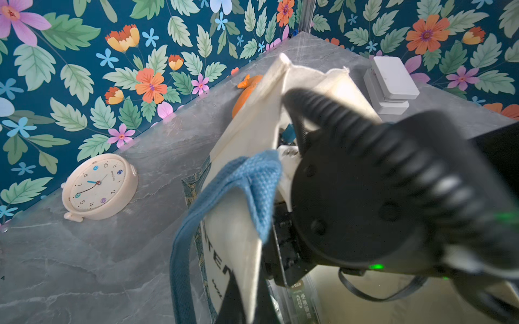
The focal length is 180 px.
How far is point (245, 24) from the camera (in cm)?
51.8
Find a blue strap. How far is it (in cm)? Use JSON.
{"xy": [253, 173], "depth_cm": 7.6}
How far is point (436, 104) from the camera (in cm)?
46.4
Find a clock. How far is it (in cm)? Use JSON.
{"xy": [100, 187], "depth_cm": 35.8}
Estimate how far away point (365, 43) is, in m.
0.589
